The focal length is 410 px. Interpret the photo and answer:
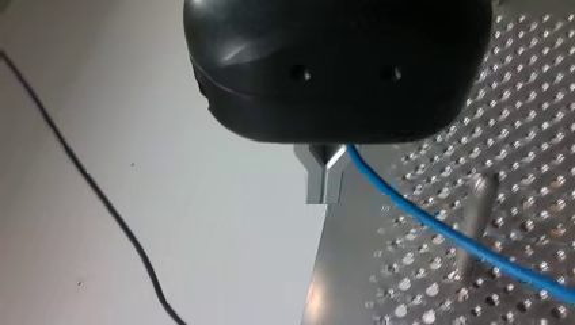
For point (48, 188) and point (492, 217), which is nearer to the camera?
point (492, 217)

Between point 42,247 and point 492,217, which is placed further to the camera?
point 42,247

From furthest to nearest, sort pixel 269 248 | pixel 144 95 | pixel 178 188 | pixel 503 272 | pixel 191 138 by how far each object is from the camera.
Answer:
pixel 144 95, pixel 191 138, pixel 178 188, pixel 269 248, pixel 503 272

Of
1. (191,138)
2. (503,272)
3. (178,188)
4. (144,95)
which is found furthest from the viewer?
(144,95)

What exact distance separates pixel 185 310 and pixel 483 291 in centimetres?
24.1

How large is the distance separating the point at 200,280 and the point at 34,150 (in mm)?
304

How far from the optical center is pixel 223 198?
1.332ft

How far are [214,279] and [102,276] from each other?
121 millimetres

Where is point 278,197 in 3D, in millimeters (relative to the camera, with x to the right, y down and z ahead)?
(-13, 21, 391)

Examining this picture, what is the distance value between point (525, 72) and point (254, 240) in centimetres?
28.3

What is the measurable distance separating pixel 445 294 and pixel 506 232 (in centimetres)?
6.6

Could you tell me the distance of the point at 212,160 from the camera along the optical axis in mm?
433

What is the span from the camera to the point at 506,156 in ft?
1.101

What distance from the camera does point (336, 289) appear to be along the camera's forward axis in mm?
326

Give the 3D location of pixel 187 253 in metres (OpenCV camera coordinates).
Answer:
(-0.098, 0.074, 0.386)

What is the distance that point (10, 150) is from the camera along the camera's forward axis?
1.722 feet

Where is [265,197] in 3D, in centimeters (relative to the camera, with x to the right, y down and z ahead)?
(-2.6, 2.1, 39.5)

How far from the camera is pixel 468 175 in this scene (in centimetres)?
33.8

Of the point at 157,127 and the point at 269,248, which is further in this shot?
the point at 157,127

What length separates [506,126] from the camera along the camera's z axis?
0.347 metres

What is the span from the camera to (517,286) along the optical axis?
0.291 m

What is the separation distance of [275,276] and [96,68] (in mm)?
395

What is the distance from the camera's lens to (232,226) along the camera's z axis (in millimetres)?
387
